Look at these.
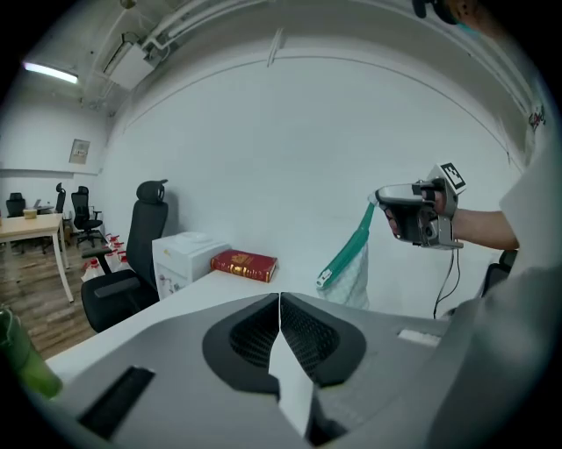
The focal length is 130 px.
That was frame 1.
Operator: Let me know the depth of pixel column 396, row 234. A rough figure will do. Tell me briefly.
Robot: Depth: 21 cm.
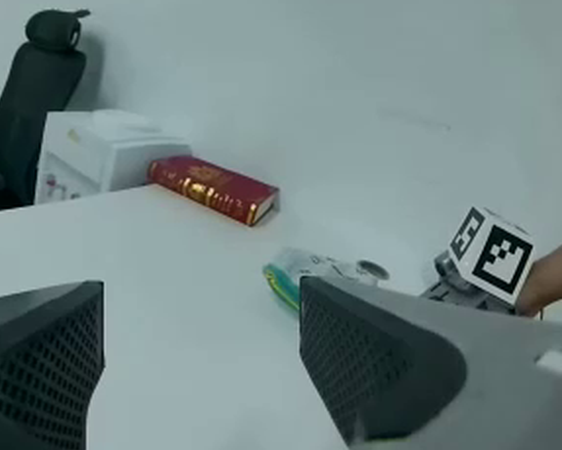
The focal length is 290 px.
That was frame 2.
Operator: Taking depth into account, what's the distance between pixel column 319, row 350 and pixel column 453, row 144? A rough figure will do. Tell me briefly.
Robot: My estimate is 66 cm.
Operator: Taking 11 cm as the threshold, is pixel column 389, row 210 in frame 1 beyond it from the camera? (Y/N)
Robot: Y
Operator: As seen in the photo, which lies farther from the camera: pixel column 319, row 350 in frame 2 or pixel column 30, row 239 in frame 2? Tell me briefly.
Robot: Pixel column 30, row 239 in frame 2 is deeper.
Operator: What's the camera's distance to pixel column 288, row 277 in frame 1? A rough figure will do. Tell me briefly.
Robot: Around 60 cm.
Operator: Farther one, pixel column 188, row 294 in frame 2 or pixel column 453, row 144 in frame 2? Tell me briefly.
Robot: Pixel column 453, row 144 in frame 2 is more distant.
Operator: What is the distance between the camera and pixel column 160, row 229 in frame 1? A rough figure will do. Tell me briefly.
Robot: It's 62 cm away.
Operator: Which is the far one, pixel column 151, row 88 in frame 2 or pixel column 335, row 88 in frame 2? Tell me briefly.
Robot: Probably pixel column 151, row 88 in frame 2.
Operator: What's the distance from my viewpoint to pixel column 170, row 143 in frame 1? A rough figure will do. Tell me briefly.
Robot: Looks like 81 cm.
